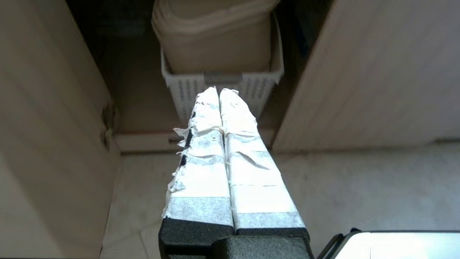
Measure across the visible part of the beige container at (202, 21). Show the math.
Actual size ≈ 22.8 cm
Edge pixels: (152, 22), (270, 21)
Size in pixels = √((270 − 152)² + (22 − 21)²) = 118 px
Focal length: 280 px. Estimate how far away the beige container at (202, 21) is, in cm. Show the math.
Distance from the camera = focal length × actual size ÷ size in pixels = 280 × 22.8 ÷ 118 = 54.1 cm
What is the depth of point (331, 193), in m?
0.706
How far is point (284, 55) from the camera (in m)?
0.714
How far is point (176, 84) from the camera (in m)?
0.596
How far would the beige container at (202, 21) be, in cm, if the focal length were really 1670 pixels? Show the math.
Distance from the camera = focal length × actual size ÷ size in pixels = 1670 × 22.8 ÷ 118 = 322.7 cm
